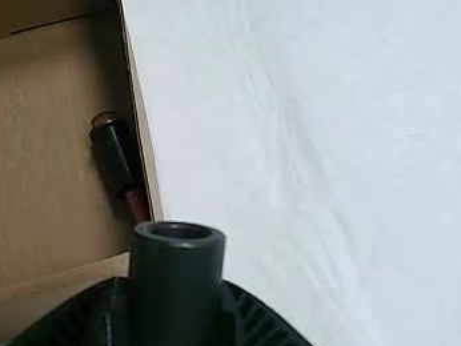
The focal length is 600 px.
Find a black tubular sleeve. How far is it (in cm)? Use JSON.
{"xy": [177, 273], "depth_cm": 12.6}
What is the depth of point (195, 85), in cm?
31.2
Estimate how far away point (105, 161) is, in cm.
29.6
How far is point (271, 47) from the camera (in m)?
0.312
